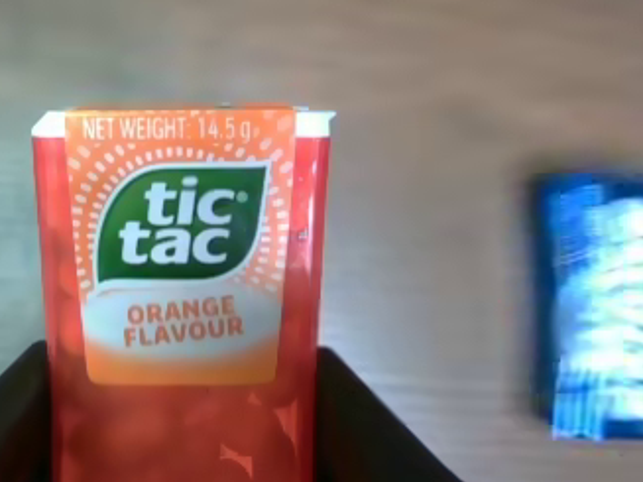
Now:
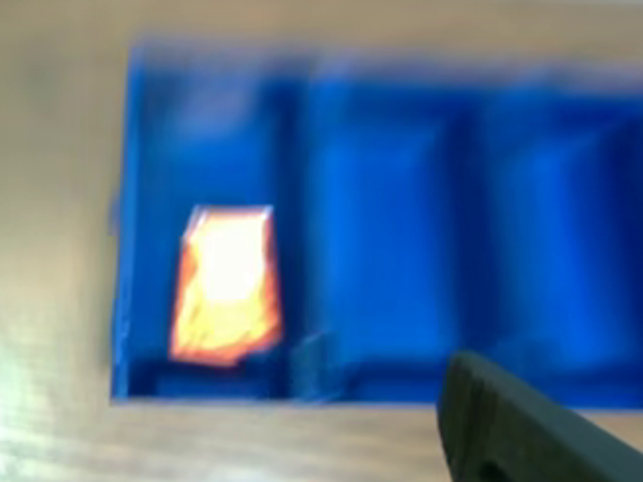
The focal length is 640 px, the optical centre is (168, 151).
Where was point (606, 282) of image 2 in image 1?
out of view
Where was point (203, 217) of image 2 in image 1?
out of view
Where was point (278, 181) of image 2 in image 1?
out of view
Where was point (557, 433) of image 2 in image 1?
on the gripper
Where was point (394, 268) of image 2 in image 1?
out of view
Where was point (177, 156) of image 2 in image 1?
out of view
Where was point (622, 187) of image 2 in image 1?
out of view
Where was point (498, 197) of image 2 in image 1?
out of view
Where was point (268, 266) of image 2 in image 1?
out of view
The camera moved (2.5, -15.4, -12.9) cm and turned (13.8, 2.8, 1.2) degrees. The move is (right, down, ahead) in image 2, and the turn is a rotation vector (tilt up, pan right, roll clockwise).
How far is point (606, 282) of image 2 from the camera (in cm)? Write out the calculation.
In image 1: out of view, so can't triangulate
Depth by eye ≈ 38.2 cm
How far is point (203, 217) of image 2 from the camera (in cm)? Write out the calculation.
In image 1: out of view, so can't triangulate
Depth by eye ≈ 39.5 cm
